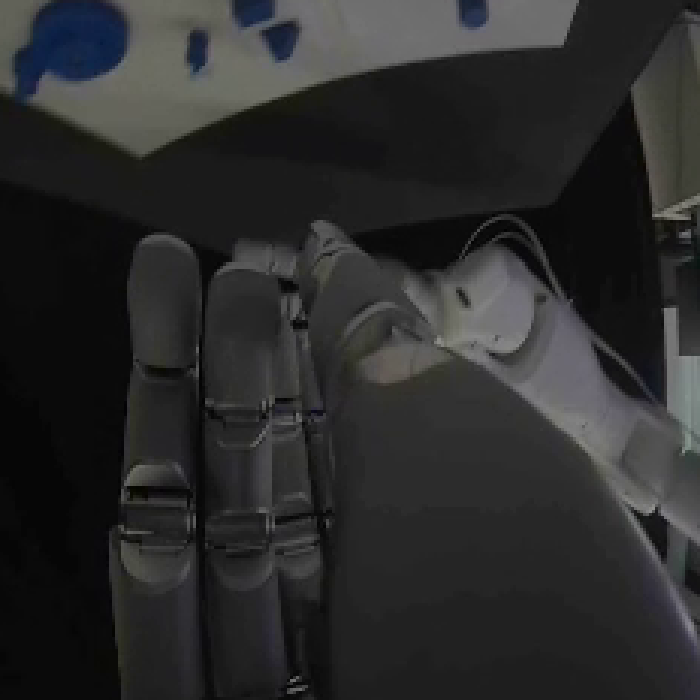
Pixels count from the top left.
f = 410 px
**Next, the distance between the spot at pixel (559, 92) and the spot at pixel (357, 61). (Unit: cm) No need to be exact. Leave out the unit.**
20

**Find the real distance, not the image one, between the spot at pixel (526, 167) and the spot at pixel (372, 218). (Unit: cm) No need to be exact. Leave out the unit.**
27

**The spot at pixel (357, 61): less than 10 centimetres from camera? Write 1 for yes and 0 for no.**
0

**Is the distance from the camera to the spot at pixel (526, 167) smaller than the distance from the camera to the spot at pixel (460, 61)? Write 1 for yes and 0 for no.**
0

